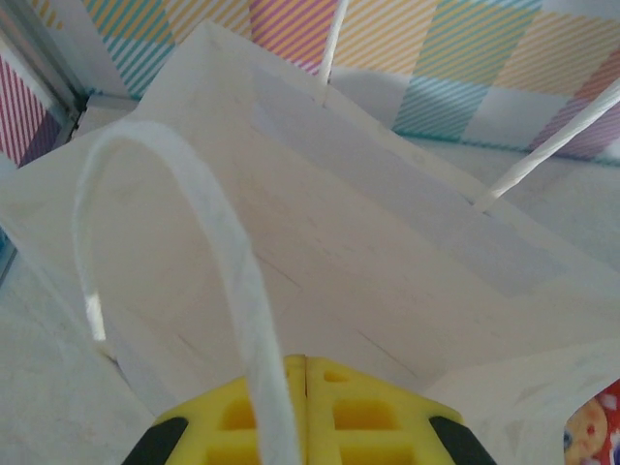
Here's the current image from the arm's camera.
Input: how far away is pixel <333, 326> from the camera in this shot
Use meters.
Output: Its depth is about 0.359 meters.
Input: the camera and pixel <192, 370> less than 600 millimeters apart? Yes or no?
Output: yes
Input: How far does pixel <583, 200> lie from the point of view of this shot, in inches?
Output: That's 17.7 inches.
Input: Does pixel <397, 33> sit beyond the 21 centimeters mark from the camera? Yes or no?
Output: yes
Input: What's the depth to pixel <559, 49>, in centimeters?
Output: Estimated at 36.3 centimeters.
